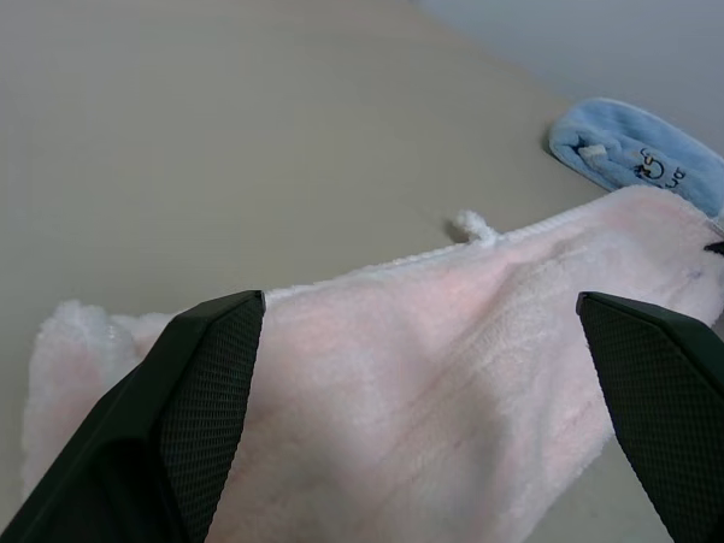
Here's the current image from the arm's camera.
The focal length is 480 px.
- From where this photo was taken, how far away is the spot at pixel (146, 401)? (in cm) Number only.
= 6.2
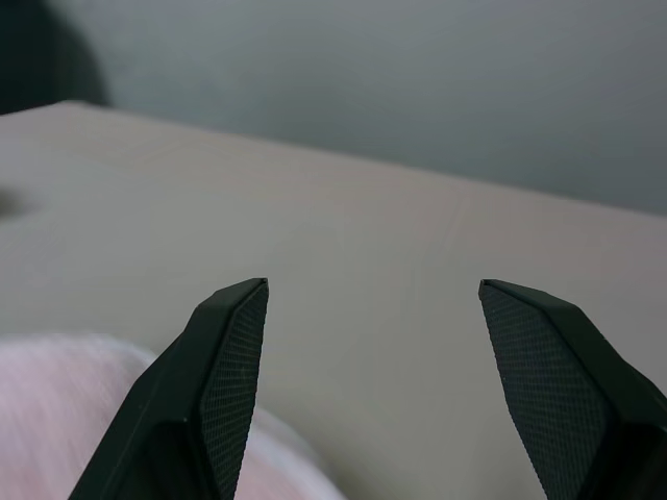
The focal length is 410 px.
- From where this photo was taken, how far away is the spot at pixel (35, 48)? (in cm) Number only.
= 87.0
